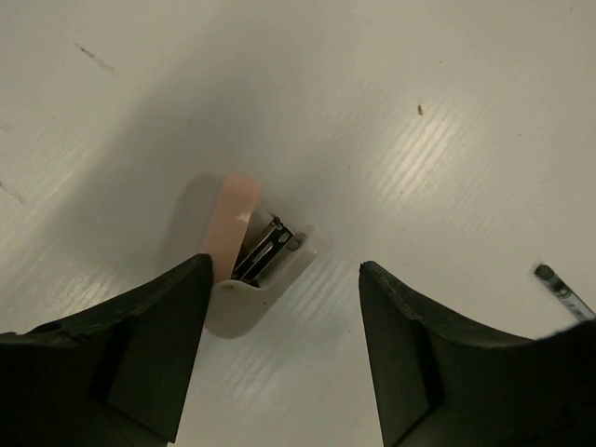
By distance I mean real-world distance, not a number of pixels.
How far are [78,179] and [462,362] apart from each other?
16.0cm

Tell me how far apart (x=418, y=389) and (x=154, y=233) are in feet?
0.433

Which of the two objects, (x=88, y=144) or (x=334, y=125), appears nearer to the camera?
(x=88, y=144)

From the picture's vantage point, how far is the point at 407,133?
0.650ft

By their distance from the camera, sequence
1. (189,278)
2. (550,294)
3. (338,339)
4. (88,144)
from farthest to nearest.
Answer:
1. (550,294)
2. (338,339)
3. (88,144)
4. (189,278)

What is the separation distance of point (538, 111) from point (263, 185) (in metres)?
0.178

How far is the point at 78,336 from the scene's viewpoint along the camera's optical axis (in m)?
0.069

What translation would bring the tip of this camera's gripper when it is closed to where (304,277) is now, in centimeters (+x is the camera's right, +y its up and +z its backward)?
(1.0, -1.0, -4.2)

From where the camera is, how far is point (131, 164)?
160 millimetres

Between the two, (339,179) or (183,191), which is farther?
(339,179)

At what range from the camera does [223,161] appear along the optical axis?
0.563 ft

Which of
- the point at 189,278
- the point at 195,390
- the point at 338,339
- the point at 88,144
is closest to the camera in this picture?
the point at 189,278

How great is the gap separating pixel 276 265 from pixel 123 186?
76 millimetres

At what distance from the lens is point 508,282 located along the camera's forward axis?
234 millimetres

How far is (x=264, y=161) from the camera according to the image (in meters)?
0.177

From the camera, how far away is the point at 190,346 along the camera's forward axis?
4.99 inches

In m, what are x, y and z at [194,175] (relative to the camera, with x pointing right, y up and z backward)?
(-0.048, 0.024, -0.169)

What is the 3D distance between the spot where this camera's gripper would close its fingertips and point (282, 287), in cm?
1.6

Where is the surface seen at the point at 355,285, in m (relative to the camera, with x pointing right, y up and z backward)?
(0.031, -0.032, -0.201)

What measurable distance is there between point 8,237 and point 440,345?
6.67 inches

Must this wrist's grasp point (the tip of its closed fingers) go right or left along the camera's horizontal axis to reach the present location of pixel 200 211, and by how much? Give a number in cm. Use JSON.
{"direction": "left", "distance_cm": 4.0}

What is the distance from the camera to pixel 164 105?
0.528 ft

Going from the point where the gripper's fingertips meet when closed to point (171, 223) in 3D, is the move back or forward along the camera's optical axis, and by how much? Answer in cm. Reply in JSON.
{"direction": "forward", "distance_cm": 1.9}

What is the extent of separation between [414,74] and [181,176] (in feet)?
0.436

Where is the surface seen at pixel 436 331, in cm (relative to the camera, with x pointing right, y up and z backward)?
(2.9, -2.2, -7.5)

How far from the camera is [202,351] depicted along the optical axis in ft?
0.592

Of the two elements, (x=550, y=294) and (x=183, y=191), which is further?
(x=550, y=294)
